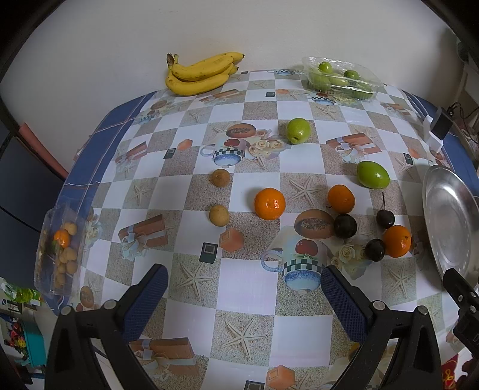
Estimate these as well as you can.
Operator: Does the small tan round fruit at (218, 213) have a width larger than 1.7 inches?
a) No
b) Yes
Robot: a) No
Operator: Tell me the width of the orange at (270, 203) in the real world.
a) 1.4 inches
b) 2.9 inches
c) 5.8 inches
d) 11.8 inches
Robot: a) 1.4 inches
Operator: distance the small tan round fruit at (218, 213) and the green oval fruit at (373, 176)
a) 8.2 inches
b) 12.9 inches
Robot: a) 8.2 inches
